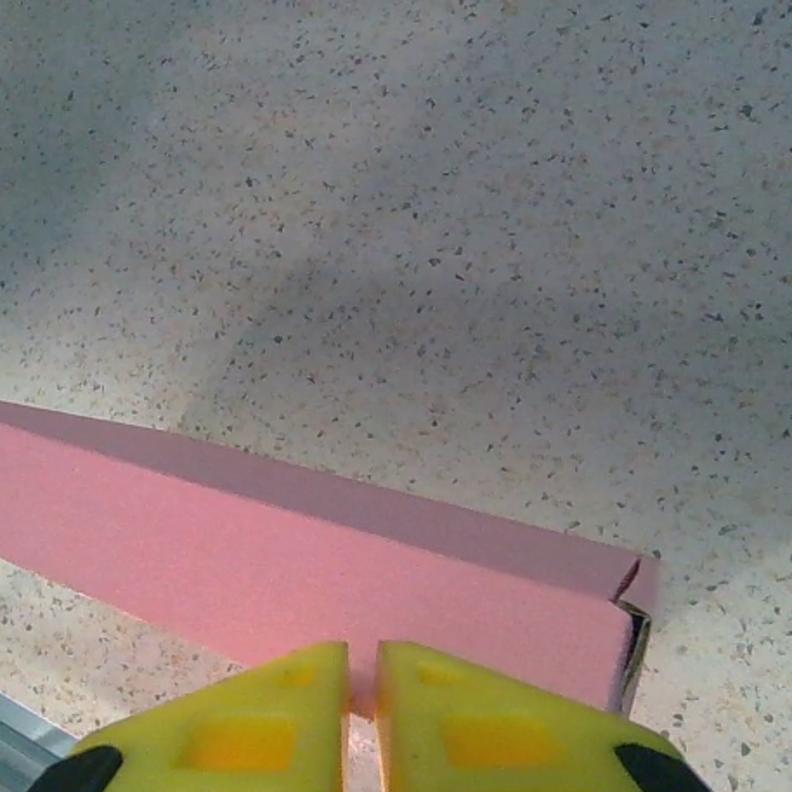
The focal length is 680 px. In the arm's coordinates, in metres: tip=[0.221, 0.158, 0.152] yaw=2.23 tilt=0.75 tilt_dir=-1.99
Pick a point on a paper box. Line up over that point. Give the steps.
Paper box: at (231, 553)
Spot straight below the gripper: (543, 601)
Gap right in the picture ≈ -0.036 m
Gap up in the picture ≈ 0.017 m
Picture right, in the arm's axes = (cos(yaw), sin(yaw)) = (cos(2.23), sin(2.23)) = (-0.612, 0.790)
Picture up, in the arm's axes = (-sin(yaw), cos(yaw)) = (-0.790, -0.612)
Move = gap right × picture right + gap up × picture up = -0.036 × (-0.612, 0.790) + 0.017 × (-0.790, -0.612) = (0.009, -0.039) m
New position = tip + move = (0.221, 0.158) + (0.009, -0.039) = (0.230, 0.119) m
Distance to move = √(0.009² + (-0.039)²) = 0.040 m
Already lined up (within 0.02 m)? 0.040 ≥ 0.02, so no
